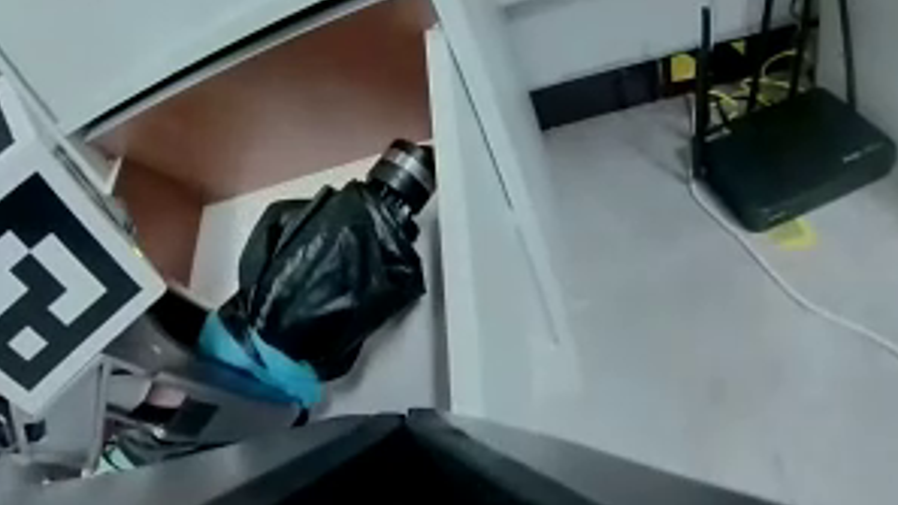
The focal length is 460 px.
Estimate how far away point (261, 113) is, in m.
0.304
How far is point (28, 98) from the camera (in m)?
0.284
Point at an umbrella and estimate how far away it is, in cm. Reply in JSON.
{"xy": [322, 267], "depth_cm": 20.8}
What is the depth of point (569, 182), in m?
0.696
